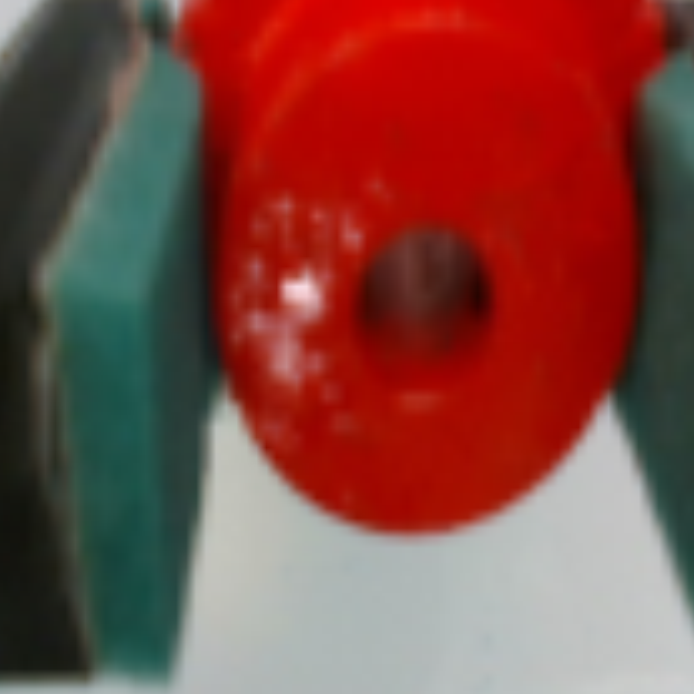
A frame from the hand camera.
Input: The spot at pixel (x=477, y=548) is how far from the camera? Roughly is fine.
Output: Around 27 cm.
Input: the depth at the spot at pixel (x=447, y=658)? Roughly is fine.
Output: It's roughly 29 cm from the lens.
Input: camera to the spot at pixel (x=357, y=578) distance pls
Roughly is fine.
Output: The depth is 28 cm.
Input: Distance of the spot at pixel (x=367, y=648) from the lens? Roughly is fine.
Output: About 29 cm.
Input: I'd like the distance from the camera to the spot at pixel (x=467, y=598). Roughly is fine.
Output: Close to 28 cm.
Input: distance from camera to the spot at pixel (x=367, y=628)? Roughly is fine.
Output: 29 cm from the camera.
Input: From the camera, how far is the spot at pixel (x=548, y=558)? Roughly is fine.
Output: It's 28 cm away.
